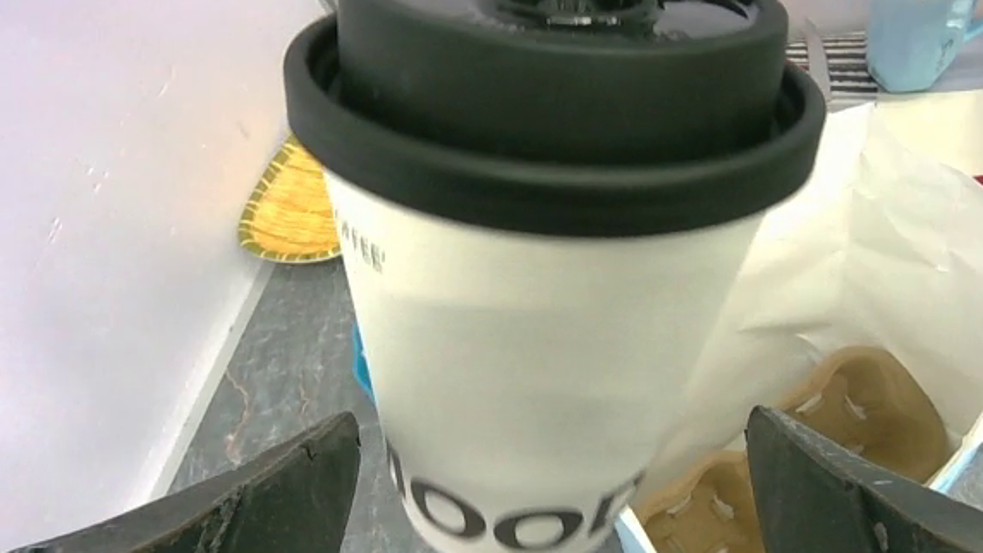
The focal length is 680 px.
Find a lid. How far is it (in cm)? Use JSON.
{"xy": [471, 48], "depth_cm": 8.1}
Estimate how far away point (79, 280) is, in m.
0.567
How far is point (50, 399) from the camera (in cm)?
55.3
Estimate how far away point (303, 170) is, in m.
0.751
